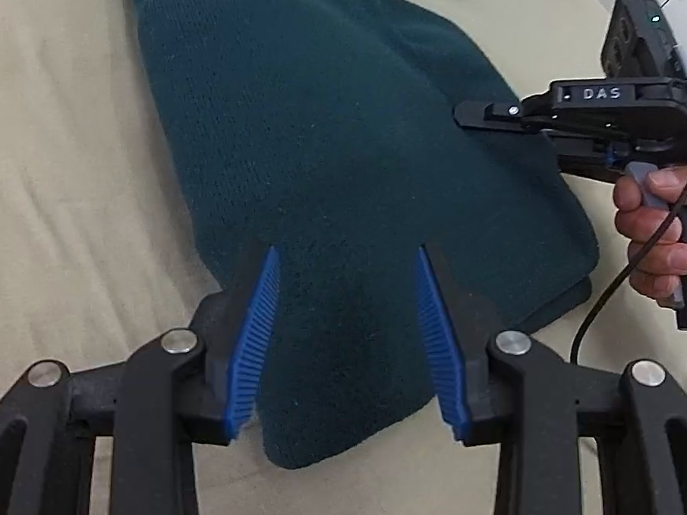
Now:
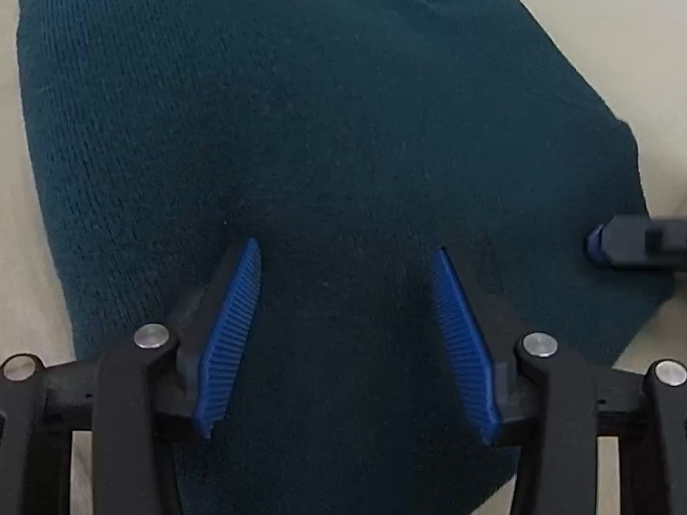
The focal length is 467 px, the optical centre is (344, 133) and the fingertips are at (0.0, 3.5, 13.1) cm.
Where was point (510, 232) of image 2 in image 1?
[471, 231]
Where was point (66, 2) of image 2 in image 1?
out of view
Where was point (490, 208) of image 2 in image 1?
[459, 212]
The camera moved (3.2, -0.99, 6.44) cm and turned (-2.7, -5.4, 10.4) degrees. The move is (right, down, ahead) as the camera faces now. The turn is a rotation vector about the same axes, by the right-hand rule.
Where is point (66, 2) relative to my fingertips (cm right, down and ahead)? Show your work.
In image 1: out of view, so can't triangulate
Depth: about 13.8 cm
Right of the camera: about -9.7 cm
Down from the camera: about -4.6 cm
From the fingertips = (right, down, depth) - fingertips = (-9.7, -4.6, 13.8) - (0.0, 3.5, 13.1) = (-9.7, -8.1, 0.7) cm
If I closed now, would that point be between the fingertips? no
